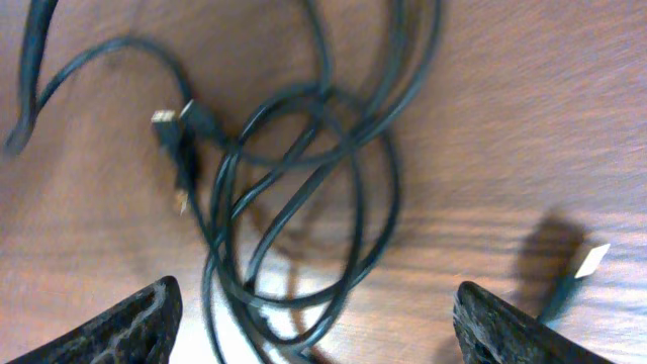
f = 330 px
<question>I'm wondering how far the spot at pixel [386, 124] is from the spot at pixel [81, 270]. Measure in centimetres. Tell me briefly.</question>
<answer>28.9 cm</answer>
<question>How far off is the spot at pixel [163, 233] from whoever took this picture? Measure in centimetres. Tell me briefly.</question>
<answer>Roughly 23.0 cm from the viewpoint.</answer>
<question>What is the depth value of the spot at pixel [386, 124]? Measure in centimetres. Answer in a sentence.</question>
<answer>The camera is 15.5 cm from the spot at pixel [386, 124].</answer>
<question>How far from the spot at pixel [190, 38] is the spot at pixel [308, 266]? Measure in centimetres. Tell me briefly.</question>
<answer>About 16.2 cm.</answer>
<question>How far does the camera sit from the spot at pixel [81, 270]? Measure in centimetres. Answer in a sentence.</question>
<answer>The spot at pixel [81, 270] sits about 28.1 cm away.</answer>
